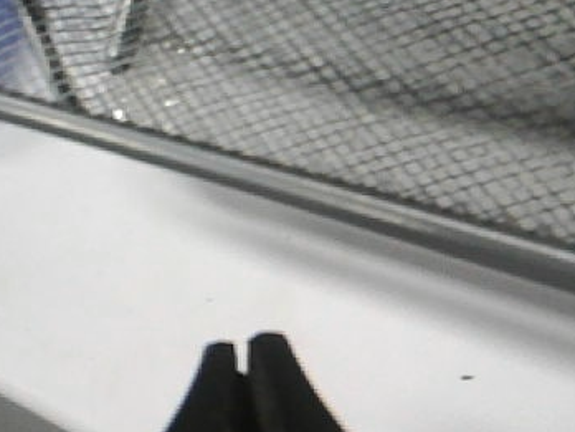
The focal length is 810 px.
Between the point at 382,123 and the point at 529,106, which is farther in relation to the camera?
the point at 382,123

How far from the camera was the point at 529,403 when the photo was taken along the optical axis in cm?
20.9

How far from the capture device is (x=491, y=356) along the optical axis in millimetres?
214

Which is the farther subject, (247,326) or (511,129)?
(247,326)

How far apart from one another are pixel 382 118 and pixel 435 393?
8.0cm

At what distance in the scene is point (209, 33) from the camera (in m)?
0.275

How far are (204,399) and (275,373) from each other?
0.010 meters

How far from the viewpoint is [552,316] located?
210mm

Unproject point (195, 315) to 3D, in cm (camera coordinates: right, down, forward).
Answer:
(-2.8, 3.1, 25.2)

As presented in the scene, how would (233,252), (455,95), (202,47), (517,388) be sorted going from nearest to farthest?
(517,388), (455,95), (233,252), (202,47)

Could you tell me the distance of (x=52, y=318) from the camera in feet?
0.894

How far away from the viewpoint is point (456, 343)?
0.716 feet

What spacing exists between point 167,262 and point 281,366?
16.2 cm

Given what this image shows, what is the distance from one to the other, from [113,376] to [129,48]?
0.110 metres

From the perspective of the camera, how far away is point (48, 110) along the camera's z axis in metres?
0.166

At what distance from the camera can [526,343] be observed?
21.2 centimetres

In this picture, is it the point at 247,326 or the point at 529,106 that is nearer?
the point at 529,106

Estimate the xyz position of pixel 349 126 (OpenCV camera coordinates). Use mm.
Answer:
(19, -27, 248)

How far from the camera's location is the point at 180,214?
26.3 cm

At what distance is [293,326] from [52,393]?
88 millimetres

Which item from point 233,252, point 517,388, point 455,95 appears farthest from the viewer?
point 233,252

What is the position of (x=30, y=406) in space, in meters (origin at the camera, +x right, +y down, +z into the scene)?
(-0.085, 0.063, 0.269)
